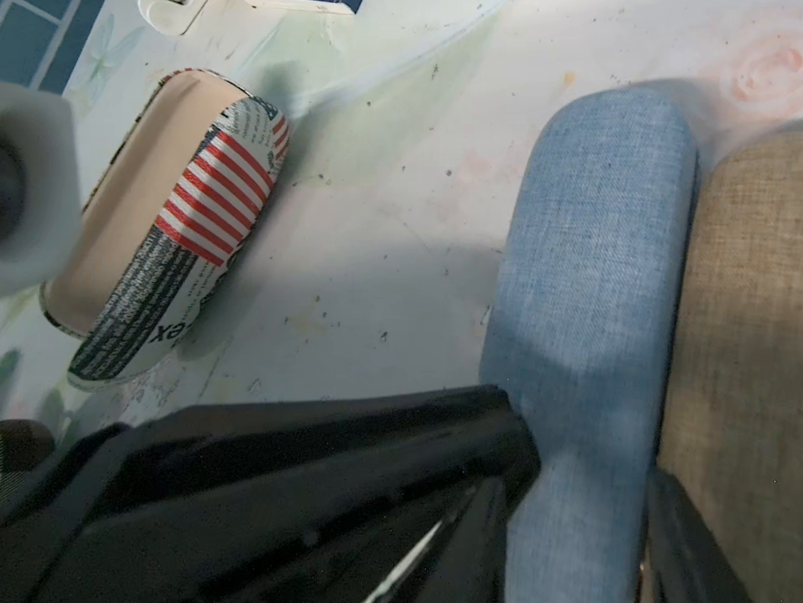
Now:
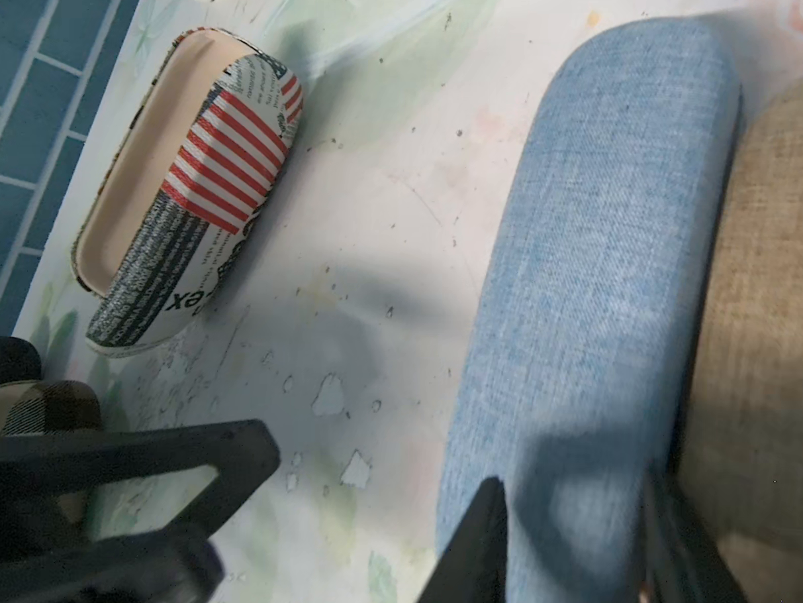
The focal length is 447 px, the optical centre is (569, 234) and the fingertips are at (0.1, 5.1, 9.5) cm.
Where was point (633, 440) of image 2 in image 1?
[631, 434]
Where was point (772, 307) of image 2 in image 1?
[731, 318]
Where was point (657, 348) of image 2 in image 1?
[646, 359]
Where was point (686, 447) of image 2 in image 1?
[666, 432]
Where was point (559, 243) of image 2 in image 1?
[559, 278]
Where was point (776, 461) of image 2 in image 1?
[738, 436]
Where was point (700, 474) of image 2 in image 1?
[679, 452]
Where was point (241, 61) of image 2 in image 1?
[237, 104]
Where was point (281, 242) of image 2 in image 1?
[266, 274]
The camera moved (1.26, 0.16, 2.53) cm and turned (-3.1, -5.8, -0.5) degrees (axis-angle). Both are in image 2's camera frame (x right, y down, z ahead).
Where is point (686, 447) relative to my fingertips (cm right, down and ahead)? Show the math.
In image 1: (666, 432)
Lens distortion: small
Corrected for the turn = (666, 432) rotated by (3.1, 5.8, 0.5) degrees = (710, 410)
Parallax in y = 410 - 447 = -37 px
Pixels from centre = 410 - 234 = 176 px
Depth = (focal length * move down - pixels from centre * move ahead) / parallax = (447 * 0.16 - 176 * 2.53) / (-37) = (71.52 - 445.28) / (-37) = -373.76 / (-37) = 10.1 cm
Right of the camera ~ 2.6 cm
Down from the camera ~ 4.5 cm
Offset = (right, down, depth) - fingertips = (2.6, 4.5, 10.1) - (0.1, 5.1, 9.5) = (2.5, -0.6, 0.6) cm
Would the fingertips close on that exact spot? maybe
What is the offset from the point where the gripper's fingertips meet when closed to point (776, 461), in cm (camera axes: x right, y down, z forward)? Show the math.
In image 1: (738, 436)
Lens distortion: small
Corrected for the turn = (738, 436) rotated by (3.1, 5.8, 0.5) degrees = (786, 417)
Parallax in y = 417 - 461 = -44 px
Pixels from centre = 417 - 234 = 183 px
Depth = (focal length * move down - pixels from centre * move ahead) / parallax = (447 * 0.16 - 183 * 2.53) / (-44) = (71.52 - 462.99) / (-44) = -391.47 / (-44) = 8.9 cm
Right of the camera ~ 4.1 cm
Down from the camera ~ 4.2 cm
Offset = (right, down, depth) - fingertips = (4.1, 4.2, 8.9) - (0.1, 5.1, 9.5) = (4.0, -0.9, -0.6) cm
Would the fingertips close on that exact spot? maybe
